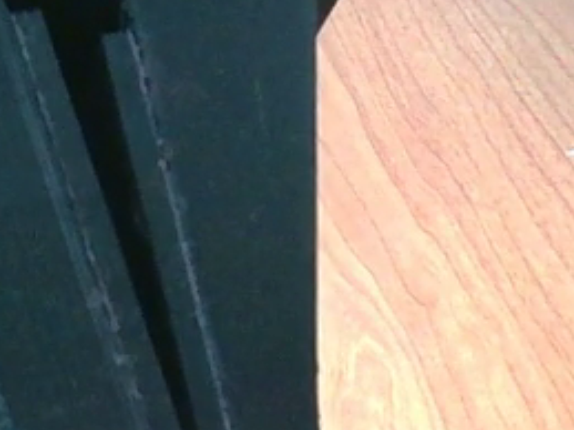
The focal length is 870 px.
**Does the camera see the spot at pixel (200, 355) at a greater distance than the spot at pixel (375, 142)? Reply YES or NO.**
NO

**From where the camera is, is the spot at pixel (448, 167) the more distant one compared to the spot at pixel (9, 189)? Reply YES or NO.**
YES

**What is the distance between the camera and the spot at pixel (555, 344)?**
Roughly 24.5 centimeters

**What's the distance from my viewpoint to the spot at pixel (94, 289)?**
Roughly 5.6 centimeters

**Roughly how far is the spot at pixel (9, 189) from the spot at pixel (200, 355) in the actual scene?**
Roughly 1.7 centimeters

